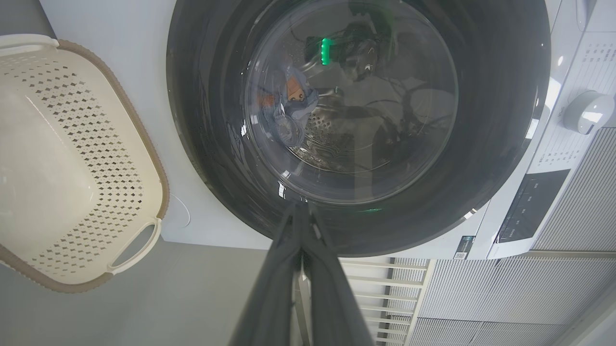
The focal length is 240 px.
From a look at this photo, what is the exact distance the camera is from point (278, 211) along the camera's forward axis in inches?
15.25
